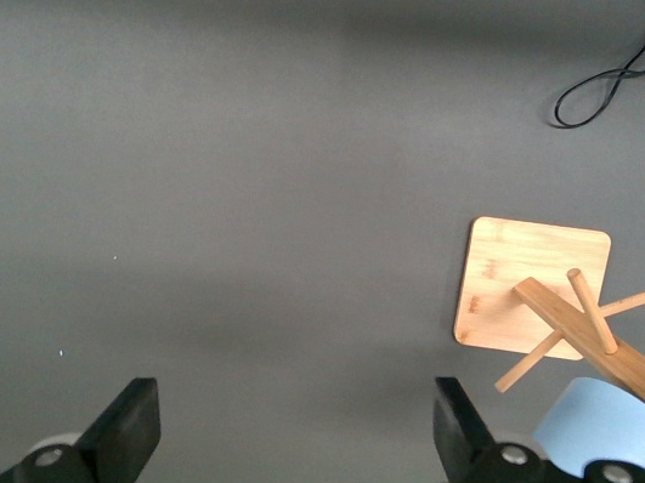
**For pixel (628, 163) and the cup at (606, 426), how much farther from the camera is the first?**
approx. 26.7 cm

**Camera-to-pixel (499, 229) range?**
approx. 56.1 cm

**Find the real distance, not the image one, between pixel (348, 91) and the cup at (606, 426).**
approx. 42.4 cm

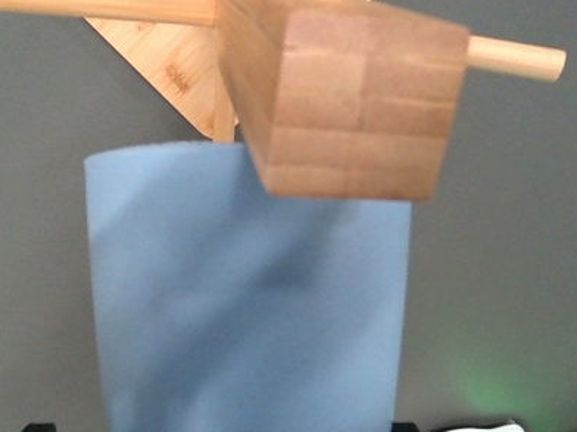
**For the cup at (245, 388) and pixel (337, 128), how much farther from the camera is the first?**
approx. 3.9 cm

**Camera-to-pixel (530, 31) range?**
approx. 43.6 cm

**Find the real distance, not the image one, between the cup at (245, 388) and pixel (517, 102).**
approx. 40.5 cm

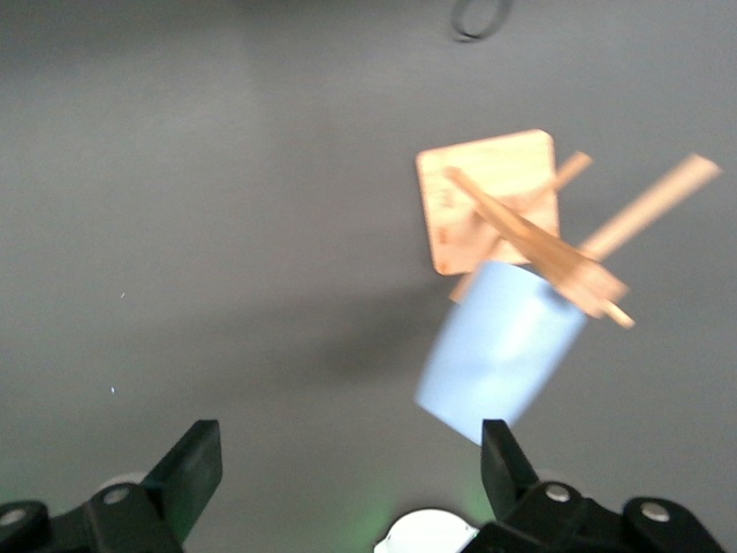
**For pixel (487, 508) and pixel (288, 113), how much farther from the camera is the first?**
approx. 14.9 cm

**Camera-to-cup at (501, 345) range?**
approx. 27.7 cm

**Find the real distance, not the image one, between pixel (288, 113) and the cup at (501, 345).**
approx. 41.4 cm

